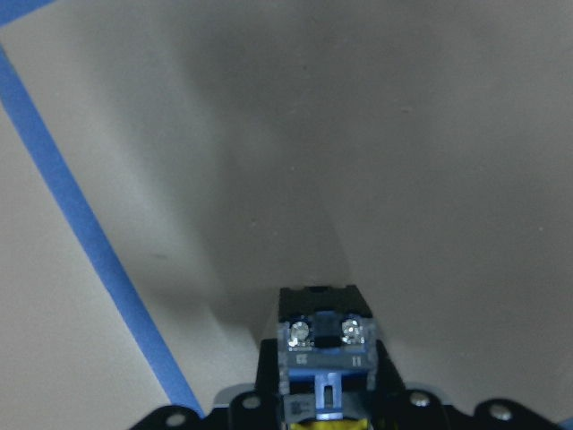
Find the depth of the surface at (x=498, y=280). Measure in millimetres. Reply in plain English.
Roughly 164 mm.
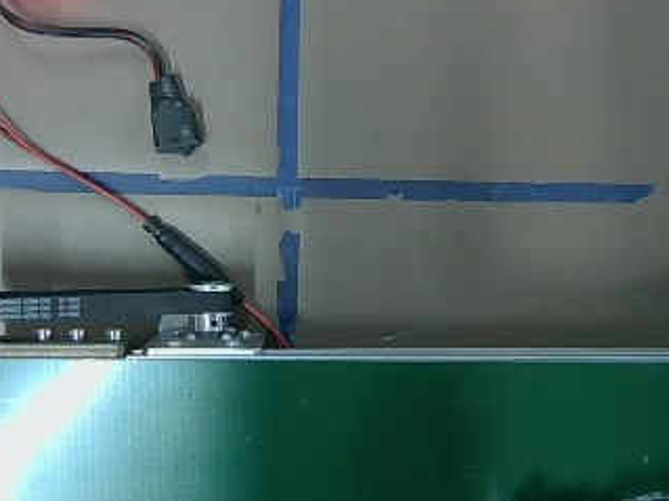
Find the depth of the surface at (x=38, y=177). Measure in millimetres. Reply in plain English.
Roughly 476 mm.
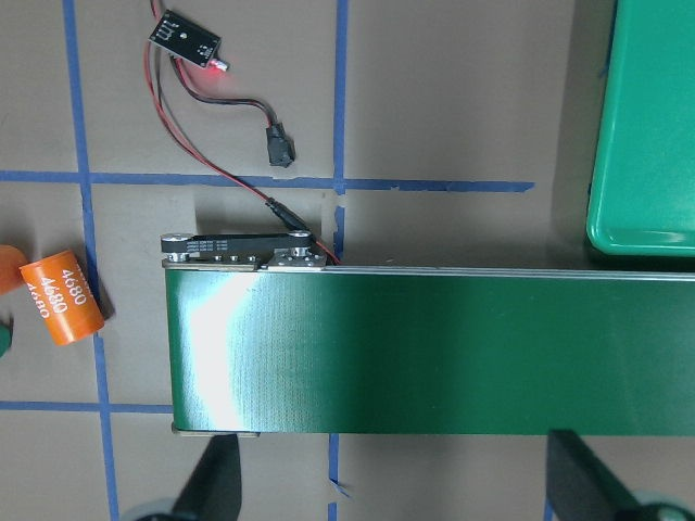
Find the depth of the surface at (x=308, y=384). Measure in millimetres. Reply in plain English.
Roughly 443 mm.
